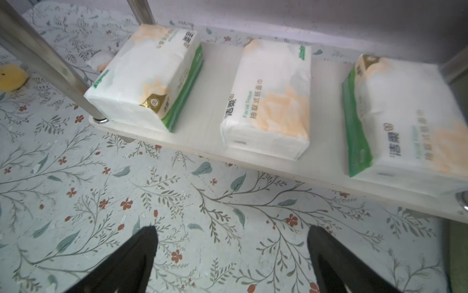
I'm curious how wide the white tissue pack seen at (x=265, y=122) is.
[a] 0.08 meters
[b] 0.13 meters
[a]
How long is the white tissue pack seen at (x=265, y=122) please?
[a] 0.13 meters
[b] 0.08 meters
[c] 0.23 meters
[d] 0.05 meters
[a]
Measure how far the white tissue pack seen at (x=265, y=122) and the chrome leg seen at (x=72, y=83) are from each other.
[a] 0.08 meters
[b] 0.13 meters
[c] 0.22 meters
[c]
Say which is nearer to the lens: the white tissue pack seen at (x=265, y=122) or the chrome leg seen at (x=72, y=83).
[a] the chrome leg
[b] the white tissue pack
[b]
